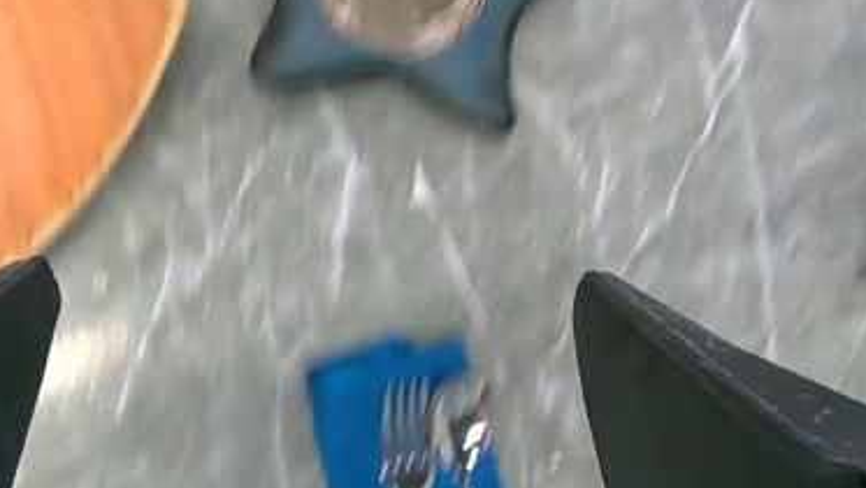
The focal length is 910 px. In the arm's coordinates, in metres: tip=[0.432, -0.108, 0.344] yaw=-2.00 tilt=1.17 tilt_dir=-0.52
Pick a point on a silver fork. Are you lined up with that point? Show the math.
Silver fork: pixel (409, 468)
Where the gripper would land if lowered straight down: (199, 385)
Offset right in the picture ≈ 0.106 m
Offset up in the picture ≈ -0.039 m
Picture right, in the arm's axes = (cos(yaw), sin(yaw)) = (cos(-2.00), sin(-2.00)) = (-0.416, -0.909)
Picture up, in the arm's axes = (-sin(yaw), cos(yaw)) = (0.909, -0.416)
Move = offset right · picture right + offset up · picture up = 0.106 · (-0.416, -0.909) + (-0.039) · (0.909, -0.416) = (-0.080, -0.080) m
New position = tip + move = (0.432, -0.108) + (-0.080, -0.080) = (0.352, -0.188) m
Length of the move = √((-0.080)² + (-0.080)²) = 0.113 m
Lined up (within 0.02 m)? 0.113 ≥ 0.02, so no
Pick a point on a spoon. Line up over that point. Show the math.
Spoon: pixel (460, 433)
Where the gripper would land if lowered straight down: (199, 385)
Offset right in the picture ≈ 0.133 m
Offset up in the picture ≈ -0.022 m
Picture right, in the arm's axes = (cos(yaw), sin(yaw)) = (cos(-2.00), sin(-2.00)) = (-0.416, -0.909)
Picture up, in the arm's axes = (-sin(yaw), cos(yaw)) = (0.909, -0.416)
Move = offset right · picture right + offset up · picture up = 0.133 · (-0.416, -0.909) + (-0.022) · (0.909, -0.416) = (-0.075, -0.112) m
New position = tip + move = (0.432, -0.108) + (-0.075, -0.112) = (0.357, -0.220) m
Length of the move = √((-0.075)² + (-0.112)²) = 0.135 m
Lined up to begin with (within 0.02 m)? 0.135 ≥ 0.02, so no
